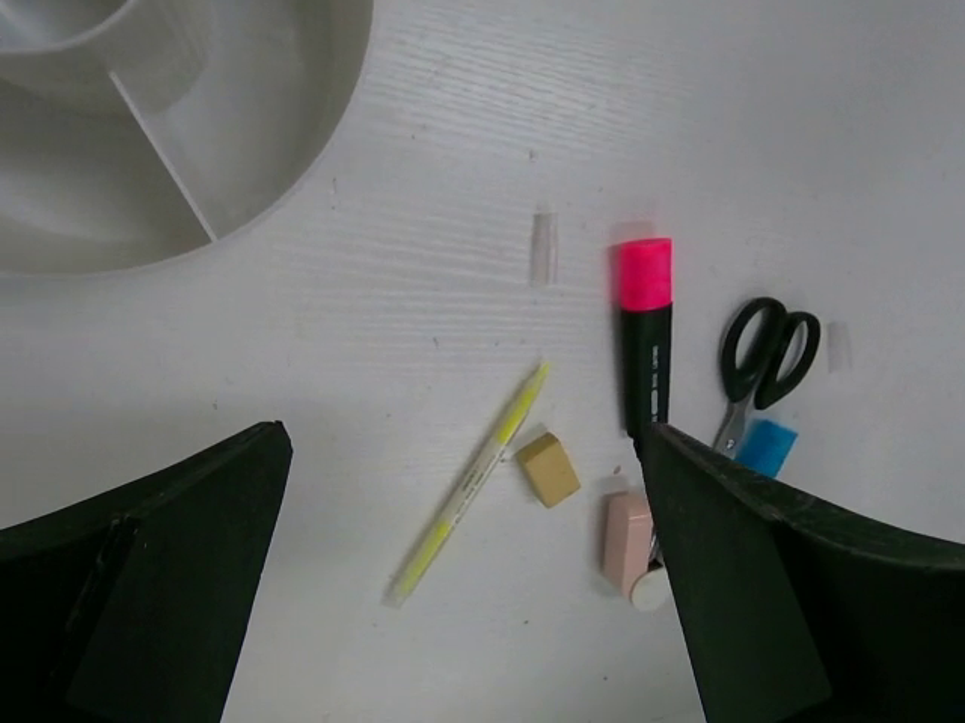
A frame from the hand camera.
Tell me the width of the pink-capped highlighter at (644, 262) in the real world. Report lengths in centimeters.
2.5
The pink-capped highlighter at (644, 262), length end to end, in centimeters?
9.9
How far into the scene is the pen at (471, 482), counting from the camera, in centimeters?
29.7
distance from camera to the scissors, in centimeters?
33.9
